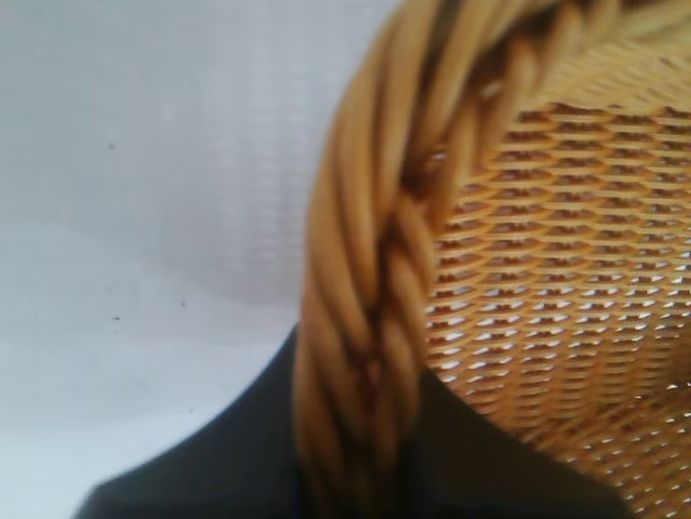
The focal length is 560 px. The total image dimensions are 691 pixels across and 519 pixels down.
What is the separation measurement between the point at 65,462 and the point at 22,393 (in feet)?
0.114

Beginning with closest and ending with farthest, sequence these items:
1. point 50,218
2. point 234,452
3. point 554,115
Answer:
1. point 234,452
2. point 554,115
3. point 50,218

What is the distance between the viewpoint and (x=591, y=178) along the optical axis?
0.167 meters

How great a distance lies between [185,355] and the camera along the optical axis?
214 mm

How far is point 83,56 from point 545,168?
0.459ft

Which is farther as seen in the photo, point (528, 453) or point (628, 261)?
point (628, 261)

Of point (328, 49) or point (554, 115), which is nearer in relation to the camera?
point (554, 115)

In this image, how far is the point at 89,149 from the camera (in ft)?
0.582

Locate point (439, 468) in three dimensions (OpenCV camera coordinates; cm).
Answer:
(1.0, 2.5, 6.3)

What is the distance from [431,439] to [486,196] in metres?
0.095

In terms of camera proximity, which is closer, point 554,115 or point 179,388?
point 554,115

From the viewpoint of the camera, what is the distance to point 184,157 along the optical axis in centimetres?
18.8

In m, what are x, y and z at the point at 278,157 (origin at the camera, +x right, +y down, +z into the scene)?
(-0.026, -0.031, 0.198)

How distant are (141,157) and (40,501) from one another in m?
0.141

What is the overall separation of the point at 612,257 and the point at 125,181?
0.524 feet

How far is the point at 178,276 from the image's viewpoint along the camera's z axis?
20.2cm

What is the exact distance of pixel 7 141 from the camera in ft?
0.555

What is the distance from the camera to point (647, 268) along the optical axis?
0.187 meters

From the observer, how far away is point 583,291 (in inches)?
7.06

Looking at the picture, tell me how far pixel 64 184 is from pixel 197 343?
0.074 metres

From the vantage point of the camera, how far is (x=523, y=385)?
183 mm

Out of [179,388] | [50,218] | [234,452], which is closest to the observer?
[234,452]

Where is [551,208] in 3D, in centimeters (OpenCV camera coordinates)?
(5.8, -1.1, 16.4)
